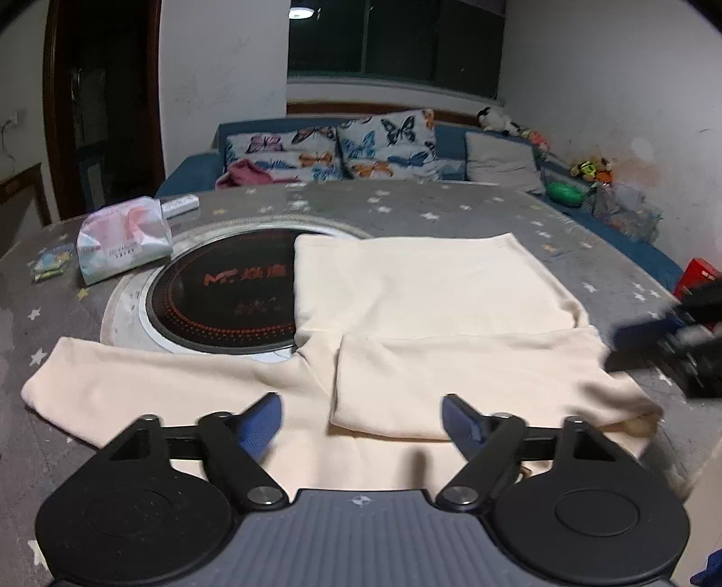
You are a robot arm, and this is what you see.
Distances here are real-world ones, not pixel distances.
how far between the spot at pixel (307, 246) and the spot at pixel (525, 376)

24.9 centimeters

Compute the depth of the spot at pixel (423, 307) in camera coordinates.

28.6 centimeters

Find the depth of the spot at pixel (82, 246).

26.7 centimeters

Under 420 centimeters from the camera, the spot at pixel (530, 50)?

Yes

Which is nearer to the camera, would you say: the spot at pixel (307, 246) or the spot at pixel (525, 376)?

The spot at pixel (525, 376)

